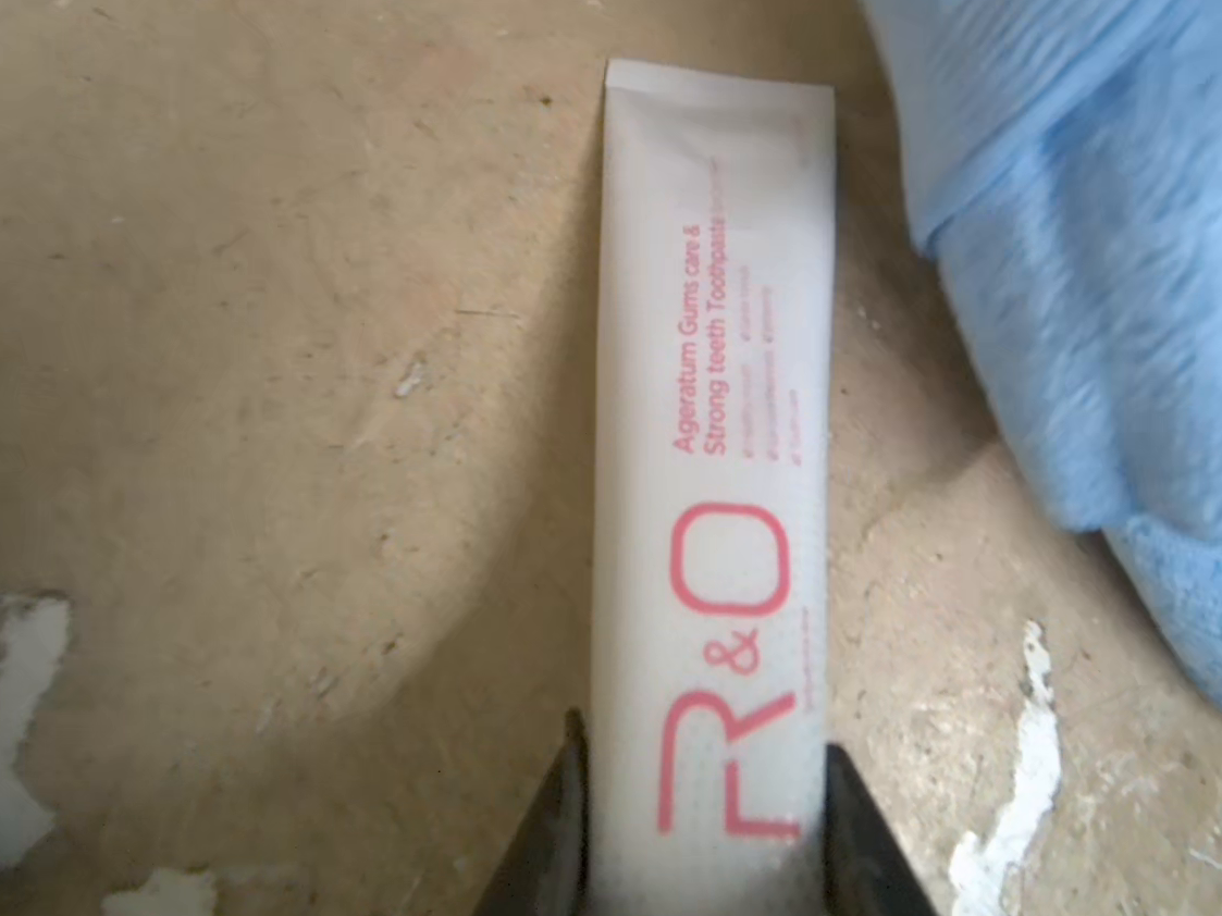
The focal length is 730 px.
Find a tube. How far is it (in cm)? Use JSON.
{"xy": [706, 870], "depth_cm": 7.5}
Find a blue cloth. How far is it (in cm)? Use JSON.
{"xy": [1170, 10], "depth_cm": 8.9}
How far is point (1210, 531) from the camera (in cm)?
10.2
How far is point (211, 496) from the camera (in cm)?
11.5
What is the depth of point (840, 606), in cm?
13.3
